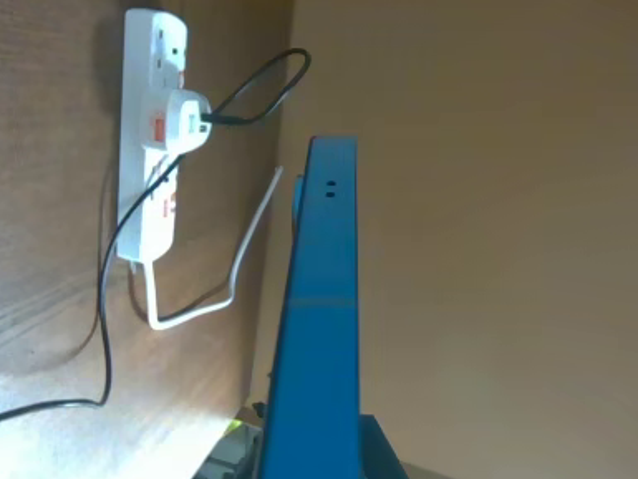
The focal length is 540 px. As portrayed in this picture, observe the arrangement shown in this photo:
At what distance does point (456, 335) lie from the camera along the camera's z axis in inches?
31.55

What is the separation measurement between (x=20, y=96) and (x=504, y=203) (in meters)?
0.600

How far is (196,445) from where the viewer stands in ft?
2.487

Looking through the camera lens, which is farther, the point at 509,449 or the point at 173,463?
the point at 509,449

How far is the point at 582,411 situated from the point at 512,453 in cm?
12.5

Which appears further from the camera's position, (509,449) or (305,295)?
(509,449)

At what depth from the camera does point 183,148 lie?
44.1 centimetres

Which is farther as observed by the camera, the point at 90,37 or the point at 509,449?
the point at 509,449

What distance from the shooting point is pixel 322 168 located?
0.446 ft

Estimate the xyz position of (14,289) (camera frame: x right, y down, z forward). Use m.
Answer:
(-0.204, 0.033, 0.363)

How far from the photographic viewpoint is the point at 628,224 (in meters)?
0.699

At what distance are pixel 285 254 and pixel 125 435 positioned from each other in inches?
15.63

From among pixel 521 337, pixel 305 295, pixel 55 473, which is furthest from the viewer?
pixel 521 337

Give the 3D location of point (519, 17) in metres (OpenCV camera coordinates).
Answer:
(0.262, -0.290, 0.699)

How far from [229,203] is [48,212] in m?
0.325

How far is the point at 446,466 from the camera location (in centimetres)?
85.4

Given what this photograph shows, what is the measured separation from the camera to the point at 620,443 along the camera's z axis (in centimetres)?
75.4

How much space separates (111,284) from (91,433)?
0.463ft

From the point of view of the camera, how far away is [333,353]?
86 millimetres

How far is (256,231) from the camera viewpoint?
2.685 feet

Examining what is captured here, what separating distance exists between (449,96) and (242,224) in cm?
33.7

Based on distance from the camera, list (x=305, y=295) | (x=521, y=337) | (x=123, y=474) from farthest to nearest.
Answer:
(x=521, y=337)
(x=123, y=474)
(x=305, y=295)

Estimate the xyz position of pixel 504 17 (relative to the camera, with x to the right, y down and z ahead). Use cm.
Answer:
(24.4, -29.1, 70.4)
